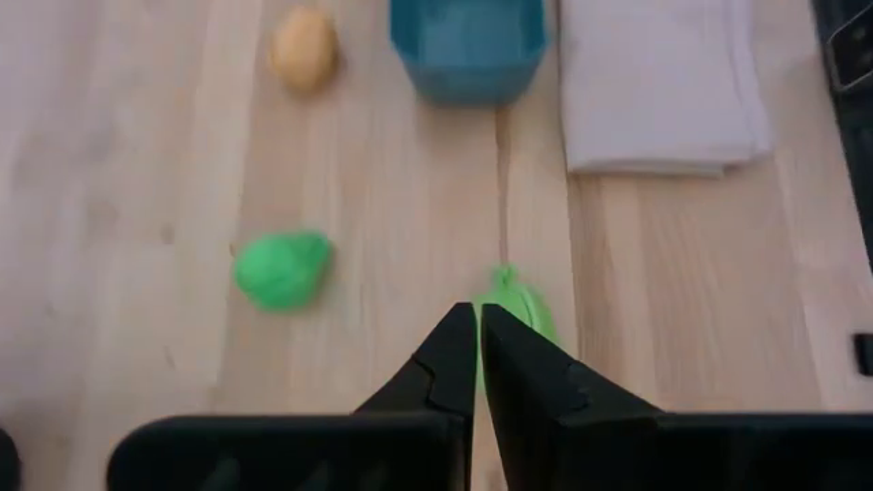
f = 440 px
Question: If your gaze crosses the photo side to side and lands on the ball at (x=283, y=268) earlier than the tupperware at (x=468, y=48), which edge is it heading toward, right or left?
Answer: right

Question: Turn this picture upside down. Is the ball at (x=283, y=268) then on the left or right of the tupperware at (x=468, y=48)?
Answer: right

